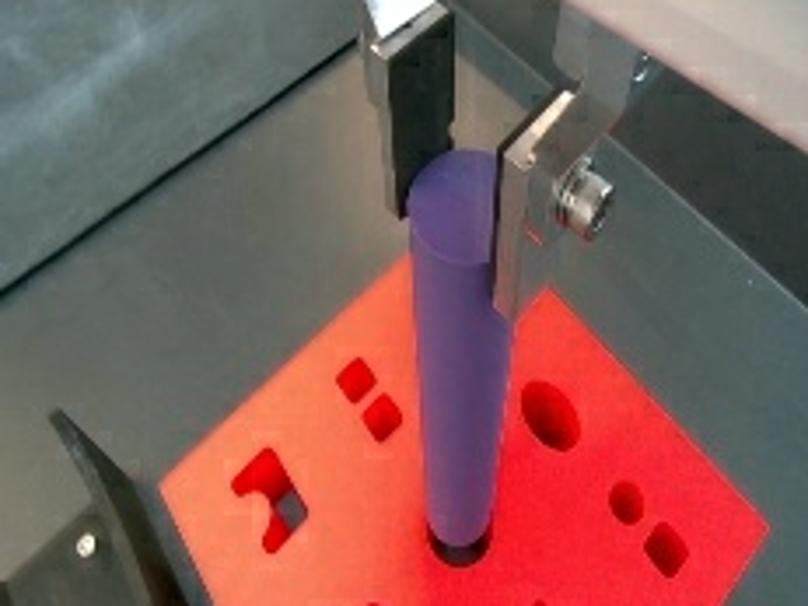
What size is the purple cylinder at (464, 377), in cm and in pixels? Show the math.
Physical size ≈ 14.4 cm
Edge pixels: (451, 152), (475, 540)
Apparent size = sqrt((475 - 451)^2 + (540 - 152)^2) = 389 px
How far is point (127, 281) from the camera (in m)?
0.413
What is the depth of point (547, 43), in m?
0.474
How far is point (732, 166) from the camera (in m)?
0.385
